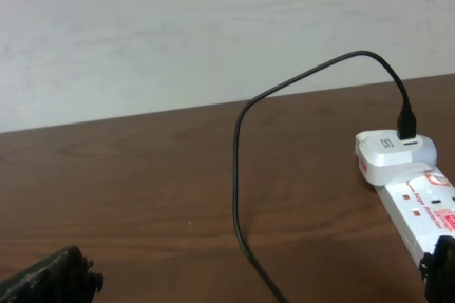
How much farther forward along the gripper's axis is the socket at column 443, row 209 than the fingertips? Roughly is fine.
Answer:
17 centimetres
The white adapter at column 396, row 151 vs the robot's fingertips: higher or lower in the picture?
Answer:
higher
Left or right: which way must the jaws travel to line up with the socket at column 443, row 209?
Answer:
right
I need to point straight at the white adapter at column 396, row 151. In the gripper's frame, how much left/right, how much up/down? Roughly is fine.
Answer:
14 centimetres to the right; 6 centimetres down
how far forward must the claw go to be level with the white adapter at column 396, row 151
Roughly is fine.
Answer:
22 centimetres
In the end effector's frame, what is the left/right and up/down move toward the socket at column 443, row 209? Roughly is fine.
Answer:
16 centimetres to the right; 10 centimetres down
